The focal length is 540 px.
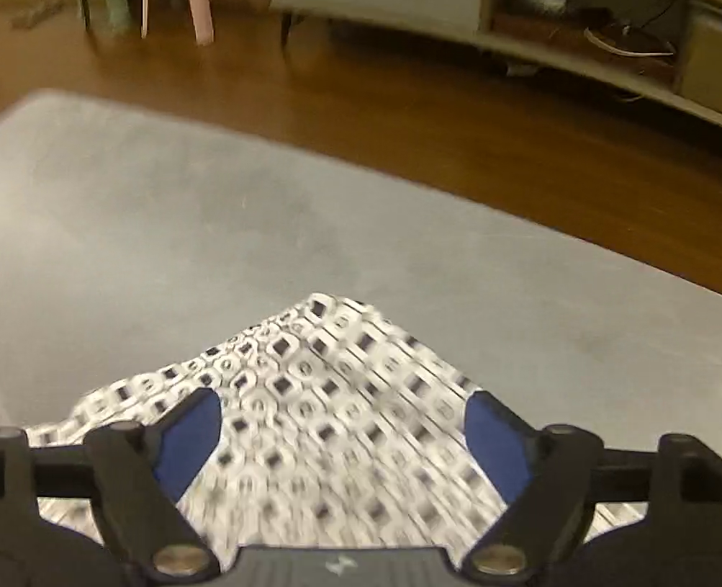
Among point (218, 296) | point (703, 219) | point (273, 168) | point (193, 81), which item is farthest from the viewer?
point (193, 81)

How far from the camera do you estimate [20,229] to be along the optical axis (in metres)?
0.31

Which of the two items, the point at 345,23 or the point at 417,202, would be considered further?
the point at 345,23

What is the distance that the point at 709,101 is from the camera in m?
0.94

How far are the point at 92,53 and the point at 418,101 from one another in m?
1.21

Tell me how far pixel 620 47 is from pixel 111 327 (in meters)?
1.23

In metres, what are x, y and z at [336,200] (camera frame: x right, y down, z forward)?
(-0.015, -0.056, 0.319)

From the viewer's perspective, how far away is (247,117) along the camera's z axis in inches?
48.78

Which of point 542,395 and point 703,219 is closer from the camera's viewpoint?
point 542,395

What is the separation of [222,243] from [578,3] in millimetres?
1262

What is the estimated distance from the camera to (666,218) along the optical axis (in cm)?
96.6

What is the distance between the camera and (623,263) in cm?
28.1

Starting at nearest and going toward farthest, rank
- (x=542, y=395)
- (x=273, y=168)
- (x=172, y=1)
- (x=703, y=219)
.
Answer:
(x=542, y=395) → (x=273, y=168) → (x=703, y=219) → (x=172, y=1)

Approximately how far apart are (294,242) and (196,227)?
0.06 metres

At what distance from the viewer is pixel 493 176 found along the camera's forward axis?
105.4 cm

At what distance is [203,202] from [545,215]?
2.630 ft

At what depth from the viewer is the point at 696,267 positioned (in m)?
0.88

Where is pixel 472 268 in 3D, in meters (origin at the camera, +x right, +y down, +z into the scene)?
(0.059, -0.013, 0.280)

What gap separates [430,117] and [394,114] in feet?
0.28

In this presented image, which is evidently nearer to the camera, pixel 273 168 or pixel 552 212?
pixel 273 168

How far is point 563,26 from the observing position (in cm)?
111.1

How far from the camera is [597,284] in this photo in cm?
27.2

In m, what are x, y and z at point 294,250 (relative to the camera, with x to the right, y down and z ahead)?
(-0.036, -0.024, 0.291)
